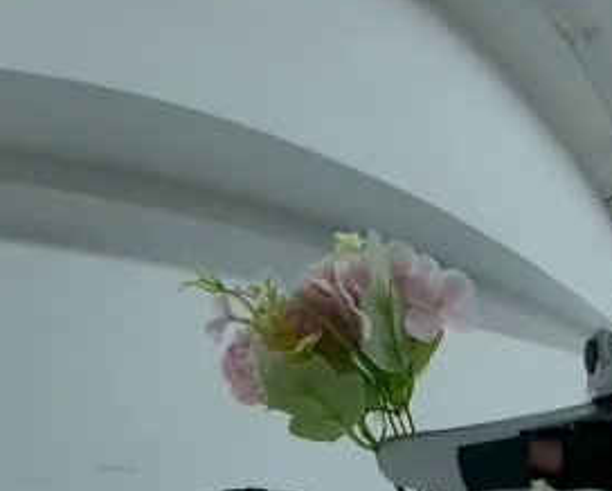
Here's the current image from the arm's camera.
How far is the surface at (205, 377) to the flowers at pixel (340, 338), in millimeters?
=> 94
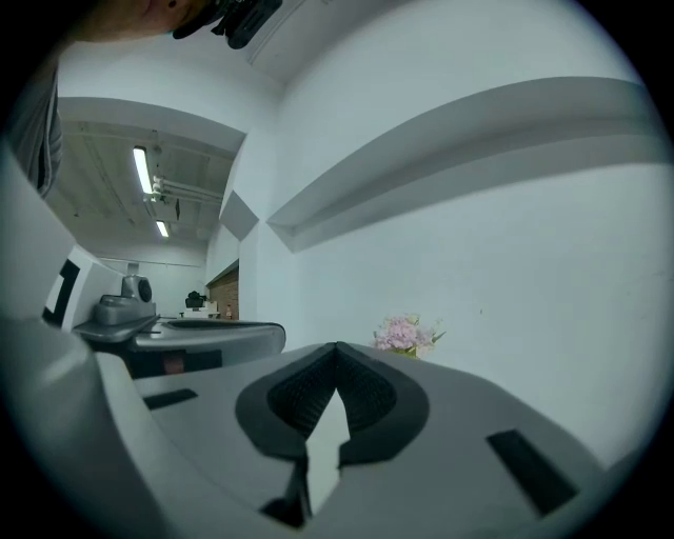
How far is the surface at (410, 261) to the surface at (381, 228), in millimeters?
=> 139
